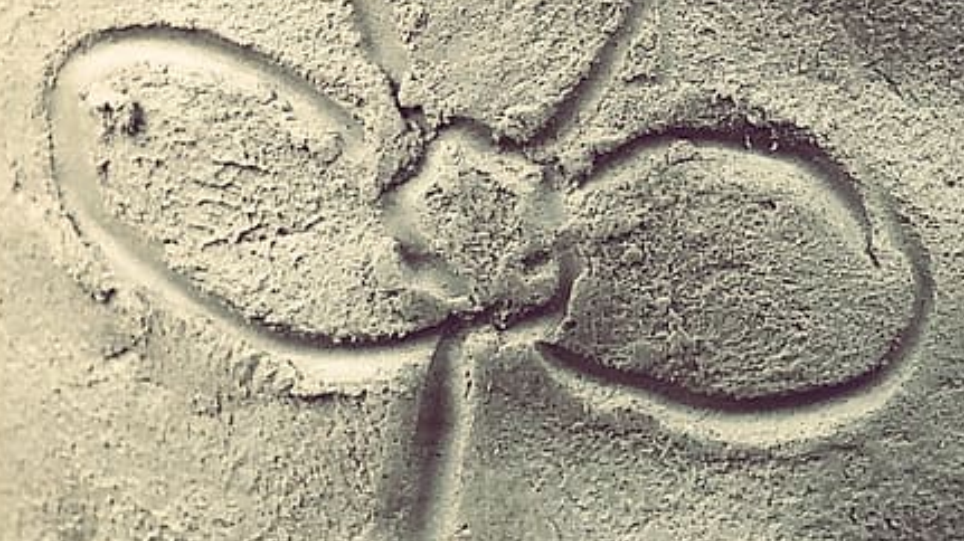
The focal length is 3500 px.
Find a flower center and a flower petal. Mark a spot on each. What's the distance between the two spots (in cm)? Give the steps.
Flower center: at (482, 226), depth ≈ 16.2 cm
Flower petal: at (235, 191), depth ≈ 16.4 cm
Difference across the image ≈ 1.2 cm
Depth difference = 16.4 - 16.2 = 0.2 cm
Distance = sqrt(difference across the image^2 + depth difference^2) = sqrt(1.2^2 + 0.2^2) = 1.2 cm
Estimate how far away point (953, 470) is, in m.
0.166
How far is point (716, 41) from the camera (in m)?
0.161
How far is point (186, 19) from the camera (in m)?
0.163
